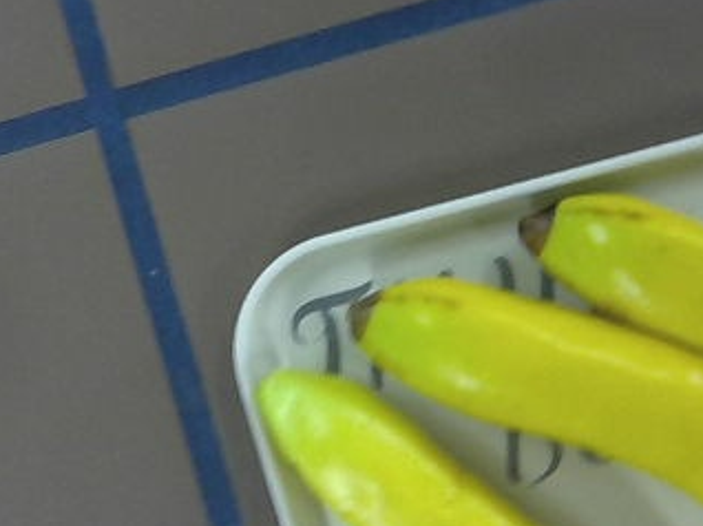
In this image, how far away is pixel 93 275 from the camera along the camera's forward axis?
298 mm

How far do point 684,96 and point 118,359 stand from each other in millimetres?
179

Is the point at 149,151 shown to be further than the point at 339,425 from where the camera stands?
Yes

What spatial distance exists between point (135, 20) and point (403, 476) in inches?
5.90

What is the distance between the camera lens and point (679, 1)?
0.30 m

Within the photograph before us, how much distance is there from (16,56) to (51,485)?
12.7cm

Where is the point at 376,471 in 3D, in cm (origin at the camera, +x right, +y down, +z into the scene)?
(0.6, 5.2, 26.5)

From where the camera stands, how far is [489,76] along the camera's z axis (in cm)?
29.9

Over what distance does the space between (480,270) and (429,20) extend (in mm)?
74

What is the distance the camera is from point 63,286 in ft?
0.98

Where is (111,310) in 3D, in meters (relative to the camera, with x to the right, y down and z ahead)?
(-0.070, 0.014, 0.298)

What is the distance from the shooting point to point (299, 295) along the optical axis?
11.51 inches

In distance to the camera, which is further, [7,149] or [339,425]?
[7,149]

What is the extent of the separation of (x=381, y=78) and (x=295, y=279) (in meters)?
0.06

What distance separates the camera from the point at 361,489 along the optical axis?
26.6 centimetres

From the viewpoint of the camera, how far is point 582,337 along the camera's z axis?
0.27 meters

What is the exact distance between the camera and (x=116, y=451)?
0.30 meters

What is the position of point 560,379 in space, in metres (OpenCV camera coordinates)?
(0.052, 0.029, 0.266)

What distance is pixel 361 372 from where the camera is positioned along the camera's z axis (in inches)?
11.54

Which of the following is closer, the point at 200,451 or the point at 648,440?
the point at 648,440

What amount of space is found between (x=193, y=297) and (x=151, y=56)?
0.237 feet
